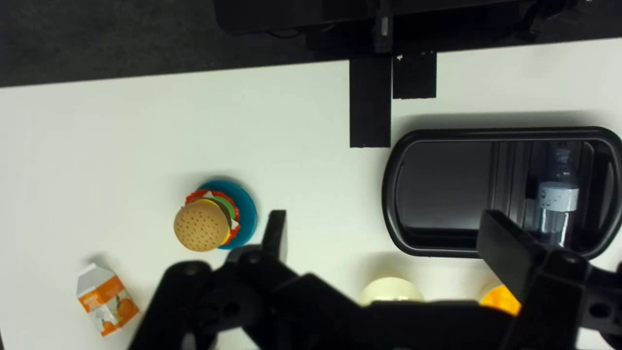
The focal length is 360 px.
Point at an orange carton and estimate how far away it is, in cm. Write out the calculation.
Position in the image: (108, 302)
Edge pixels: (84, 268), (123, 326)
Size in pixels = sqrt((123 - 84)**2 + (326 - 268)**2) = 70 px
Actual size ~ 11.1 cm
Depth = focal length * actual size / size in pixels = 360 * 11.1 / 70 = 57.1 cm
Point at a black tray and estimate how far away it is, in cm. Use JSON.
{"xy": [447, 185], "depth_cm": 43.7}
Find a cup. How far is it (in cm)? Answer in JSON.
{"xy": [391, 288], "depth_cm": 46.1}
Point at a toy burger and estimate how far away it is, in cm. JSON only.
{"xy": [202, 226], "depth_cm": 43.7}
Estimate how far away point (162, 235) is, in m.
0.527
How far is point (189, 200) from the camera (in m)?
0.480
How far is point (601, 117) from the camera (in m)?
0.397
